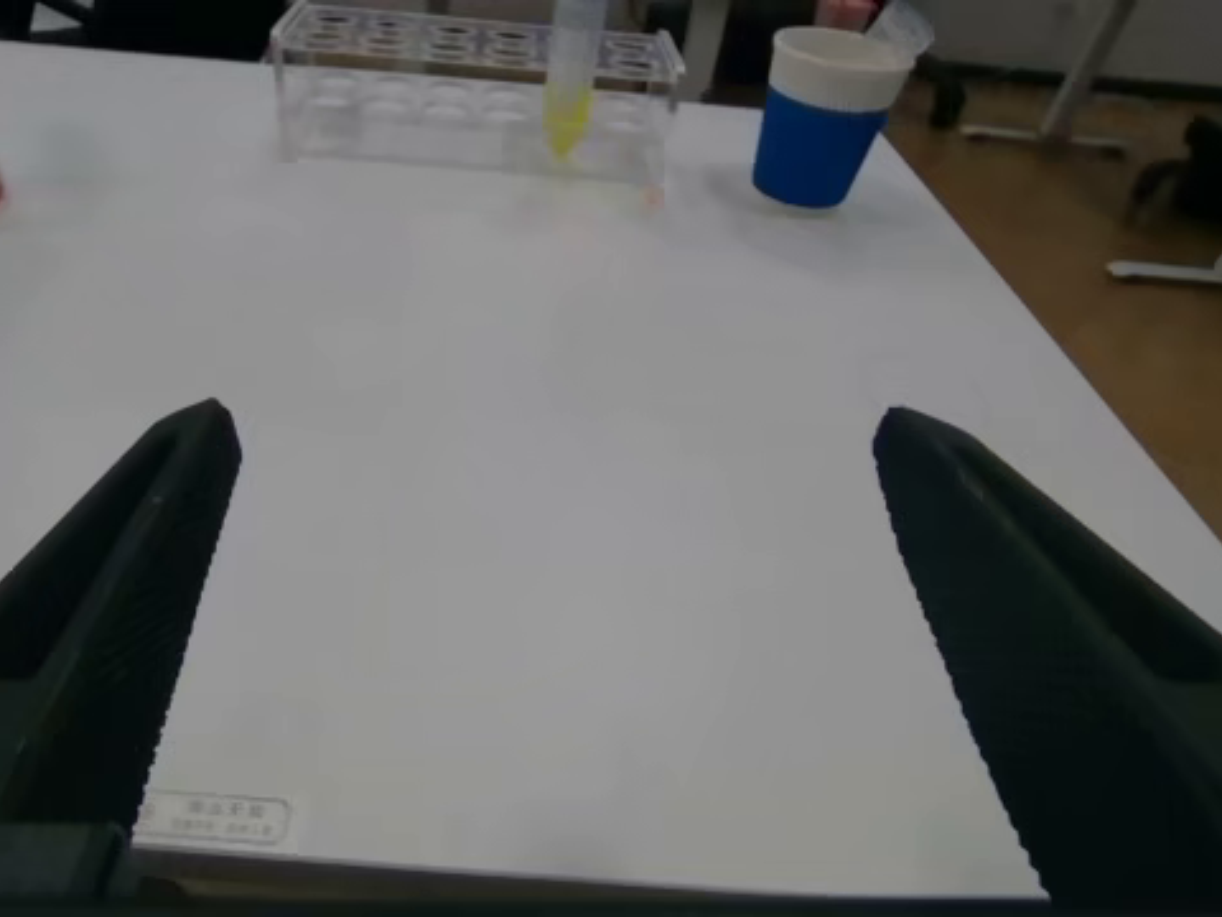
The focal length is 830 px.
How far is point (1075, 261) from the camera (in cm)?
211.5
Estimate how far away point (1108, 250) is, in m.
2.166
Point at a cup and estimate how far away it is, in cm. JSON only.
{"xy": [838, 75], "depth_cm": 44.1}
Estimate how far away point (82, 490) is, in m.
0.297
